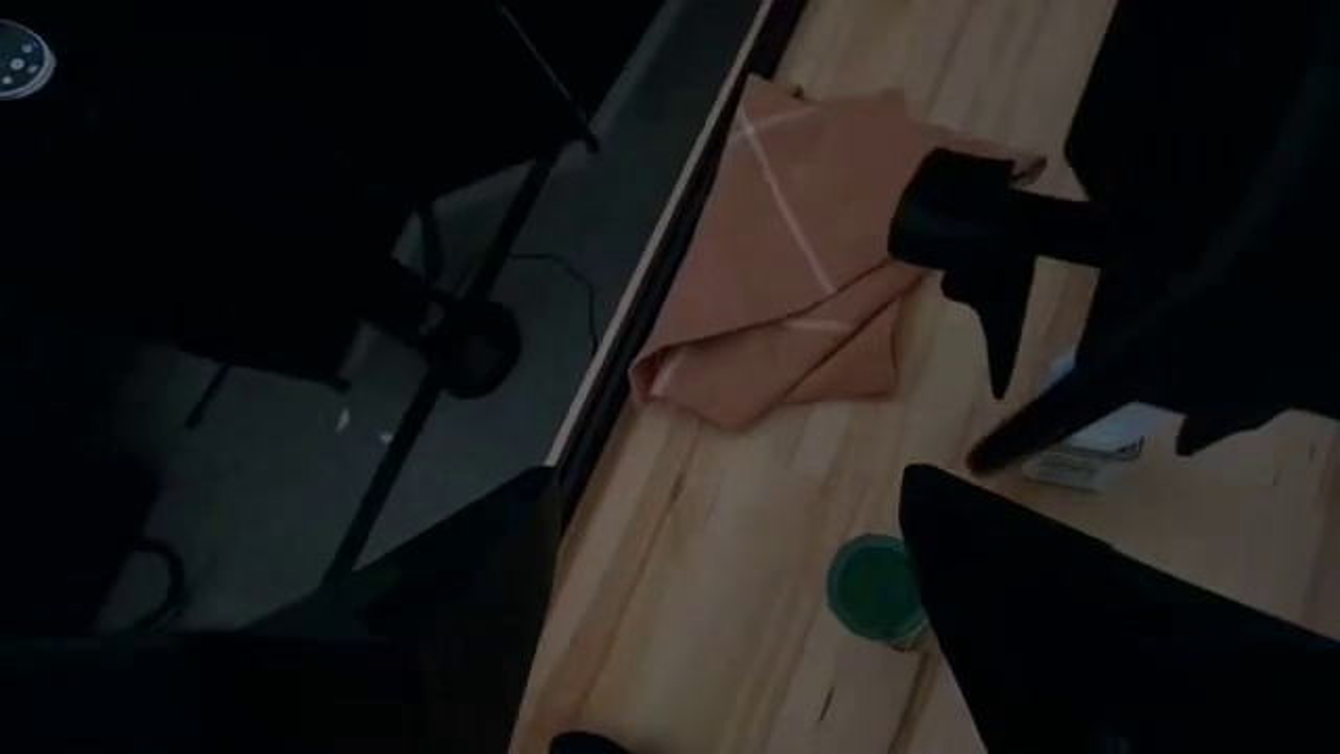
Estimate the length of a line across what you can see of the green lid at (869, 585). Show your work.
True size ≈ 4.5 cm
Edge pixels: (858, 537), (884, 643)
Size in the image = √((884 - 858)² + (643 - 537)²) = 109 px
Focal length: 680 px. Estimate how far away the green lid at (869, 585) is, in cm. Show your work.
Distance = focal length · true size / size in the image = 680 · 4.5 / 109 = 28.1 cm
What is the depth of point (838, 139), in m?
0.477
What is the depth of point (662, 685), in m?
0.418
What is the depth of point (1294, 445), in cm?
33.8
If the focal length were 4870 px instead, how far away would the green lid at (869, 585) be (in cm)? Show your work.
Distance = focal length · true size / size in the image = 4870 · 4.5 / 109 = 201.1 cm
